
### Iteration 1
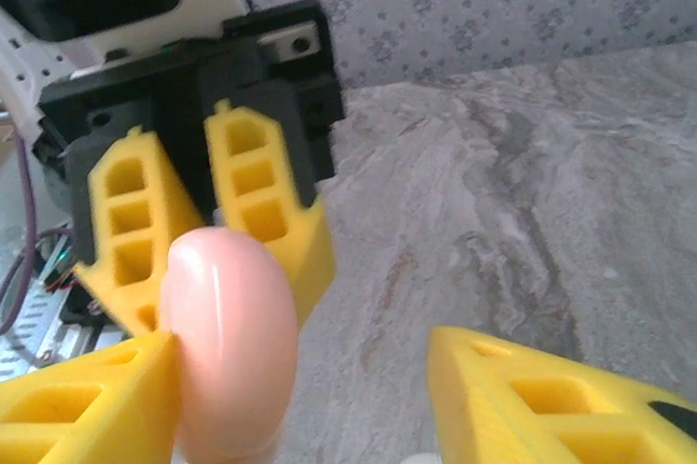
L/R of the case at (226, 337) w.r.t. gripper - left

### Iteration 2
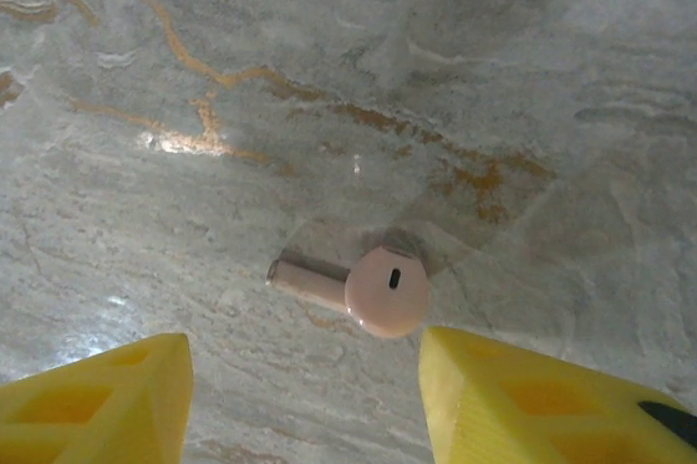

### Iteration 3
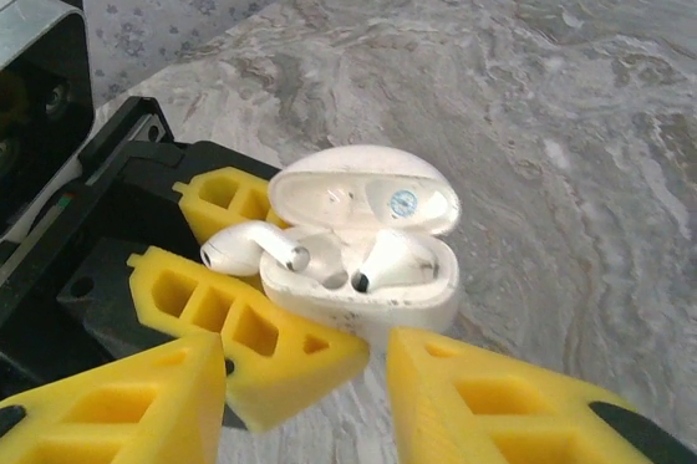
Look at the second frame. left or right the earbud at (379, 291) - right

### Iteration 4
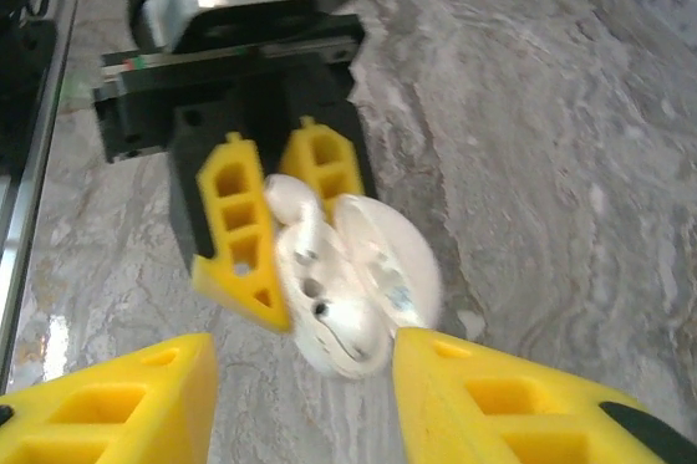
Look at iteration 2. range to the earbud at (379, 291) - 4 inches
